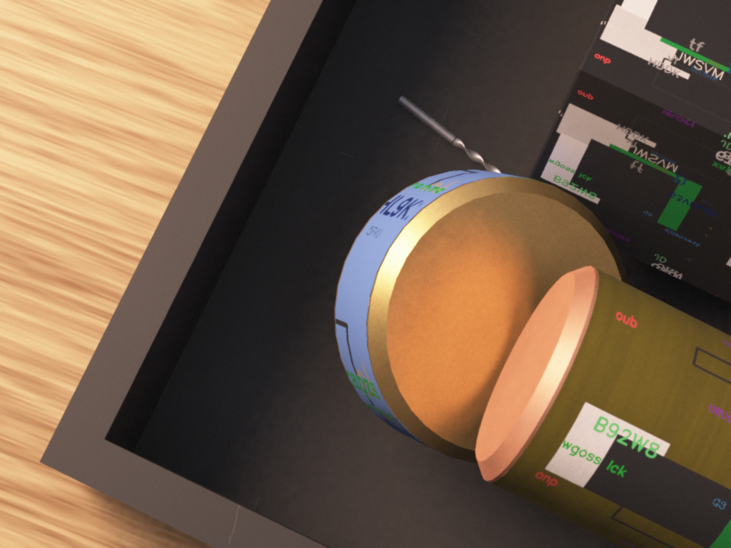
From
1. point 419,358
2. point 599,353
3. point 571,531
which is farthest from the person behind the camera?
point 571,531

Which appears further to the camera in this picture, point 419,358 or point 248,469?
point 248,469

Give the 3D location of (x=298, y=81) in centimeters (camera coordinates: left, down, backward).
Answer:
(2.1, -6.0, -63.4)

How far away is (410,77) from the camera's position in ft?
2.215

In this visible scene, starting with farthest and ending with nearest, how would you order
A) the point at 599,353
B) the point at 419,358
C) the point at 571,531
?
the point at 571,531
the point at 419,358
the point at 599,353

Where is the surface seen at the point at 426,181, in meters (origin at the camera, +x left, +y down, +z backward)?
(-0.018, -0.028, -0.609)

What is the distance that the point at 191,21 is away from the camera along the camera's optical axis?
0.681m

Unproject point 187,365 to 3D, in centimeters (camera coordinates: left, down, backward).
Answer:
(5.7, 3.0, -66.2)

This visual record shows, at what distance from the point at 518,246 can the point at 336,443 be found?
105 millimetres

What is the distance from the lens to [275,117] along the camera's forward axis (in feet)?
2.039

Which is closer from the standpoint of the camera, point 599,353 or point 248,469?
point 599,353

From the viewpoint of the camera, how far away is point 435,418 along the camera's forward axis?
1.938 feet

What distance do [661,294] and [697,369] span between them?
0.124 meters

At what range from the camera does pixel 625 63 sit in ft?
1.911

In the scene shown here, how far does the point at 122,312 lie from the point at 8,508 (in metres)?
0.103

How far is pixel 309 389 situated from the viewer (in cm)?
66.1

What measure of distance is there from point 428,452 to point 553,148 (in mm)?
112

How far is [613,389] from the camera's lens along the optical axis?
0.534 m

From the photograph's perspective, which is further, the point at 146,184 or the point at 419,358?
the point at 146,184

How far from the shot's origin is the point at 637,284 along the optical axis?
66.5 centimetres

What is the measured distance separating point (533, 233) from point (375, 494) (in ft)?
0.369

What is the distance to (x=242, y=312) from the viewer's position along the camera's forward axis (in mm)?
665
